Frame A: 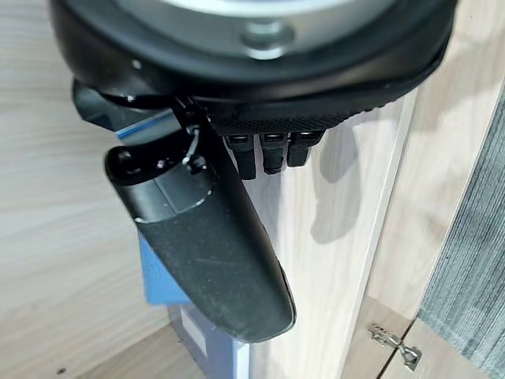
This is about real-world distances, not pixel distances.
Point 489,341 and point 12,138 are 101.1 cm apart.
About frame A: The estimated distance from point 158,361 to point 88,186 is 29.7 cm.
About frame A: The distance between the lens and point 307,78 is 4.6 cm.
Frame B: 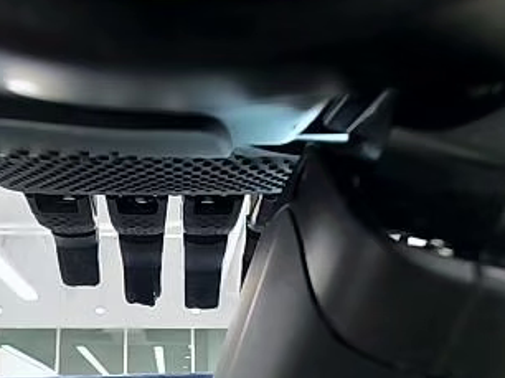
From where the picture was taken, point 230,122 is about 6.2 cm away.
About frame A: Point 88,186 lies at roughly 27.8 cm from the camera.
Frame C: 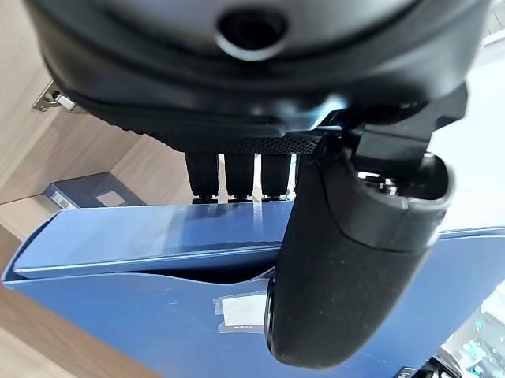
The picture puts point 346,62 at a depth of 4.7 cm.
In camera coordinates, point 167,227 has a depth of 11.8 cm.
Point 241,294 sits 11.4 cm from the camera.
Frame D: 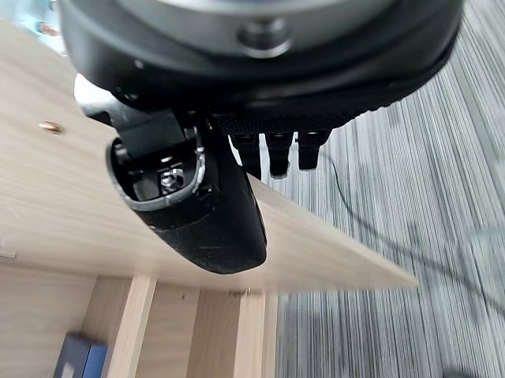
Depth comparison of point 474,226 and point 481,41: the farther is point 481,41.
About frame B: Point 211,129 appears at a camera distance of 6.2 cm.
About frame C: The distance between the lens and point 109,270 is 10.6 cm.
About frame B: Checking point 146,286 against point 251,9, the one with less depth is point 251,9.
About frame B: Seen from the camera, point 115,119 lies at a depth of 5.8 cm.
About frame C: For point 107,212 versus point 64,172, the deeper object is point 64,172.
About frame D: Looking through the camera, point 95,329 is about 51.6 cm away.
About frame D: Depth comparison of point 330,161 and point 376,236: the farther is point 330,161.
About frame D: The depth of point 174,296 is 63.7 cm.
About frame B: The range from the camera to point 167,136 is 6.2 cm.
